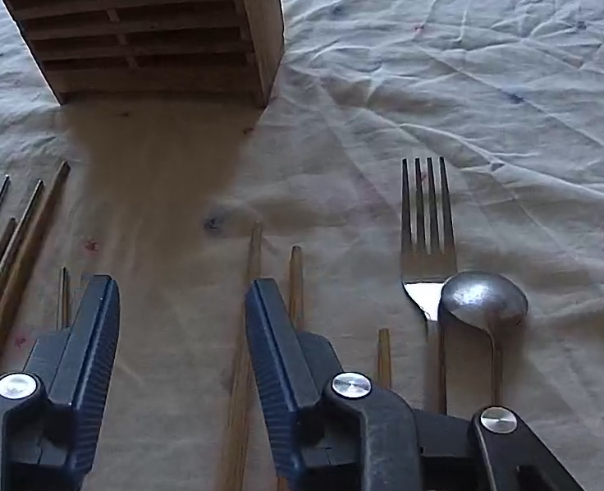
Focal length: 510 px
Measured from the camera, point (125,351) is 0.19 meters away.
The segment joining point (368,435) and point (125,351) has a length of 0.14 meters.
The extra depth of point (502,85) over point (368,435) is 0.18 meters.
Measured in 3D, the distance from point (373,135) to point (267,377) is 0.17 meters.
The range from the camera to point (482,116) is 0.24 meters.
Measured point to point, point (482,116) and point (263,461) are 0.19 meters apart.
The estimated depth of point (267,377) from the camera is 0.10 meters.
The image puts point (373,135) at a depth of 0.24 meters.
